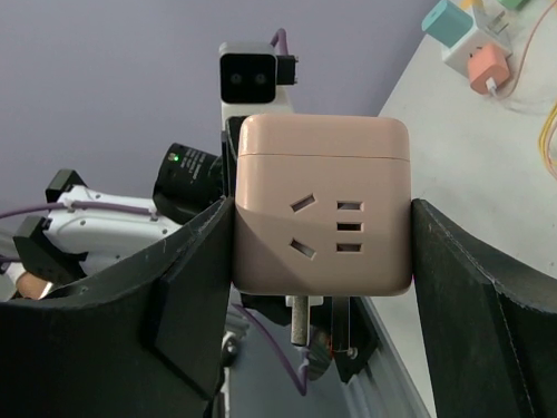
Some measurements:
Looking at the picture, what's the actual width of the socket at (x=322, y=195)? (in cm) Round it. 5
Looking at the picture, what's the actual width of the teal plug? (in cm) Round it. 5
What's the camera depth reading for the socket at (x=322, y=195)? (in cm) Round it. 13
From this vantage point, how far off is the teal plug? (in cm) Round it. 50
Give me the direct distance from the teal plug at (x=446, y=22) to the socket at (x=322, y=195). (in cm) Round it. 43
